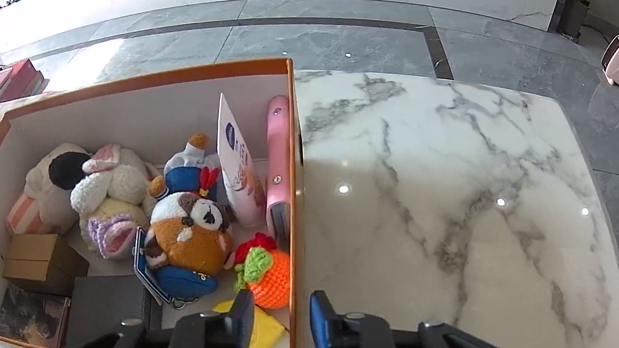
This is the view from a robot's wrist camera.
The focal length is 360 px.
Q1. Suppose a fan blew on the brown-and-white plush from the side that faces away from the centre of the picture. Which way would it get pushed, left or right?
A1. right

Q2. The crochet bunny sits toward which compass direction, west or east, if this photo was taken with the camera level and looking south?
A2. east

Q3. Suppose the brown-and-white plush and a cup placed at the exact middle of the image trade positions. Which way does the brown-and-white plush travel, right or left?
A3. right

